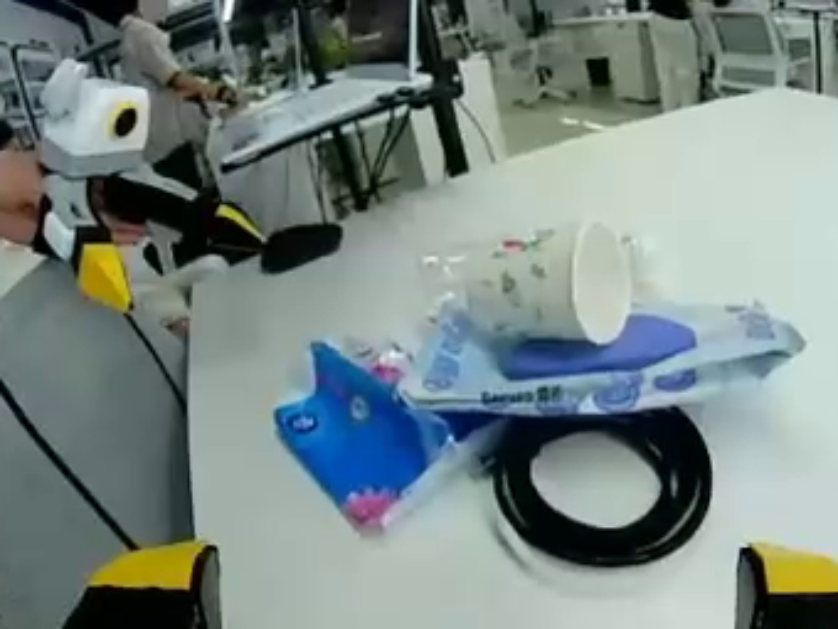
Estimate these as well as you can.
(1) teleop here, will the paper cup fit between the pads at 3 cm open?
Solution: Nope
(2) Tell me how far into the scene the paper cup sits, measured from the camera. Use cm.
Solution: Around 27.1 cm
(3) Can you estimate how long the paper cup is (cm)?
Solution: Around 9.7 cm
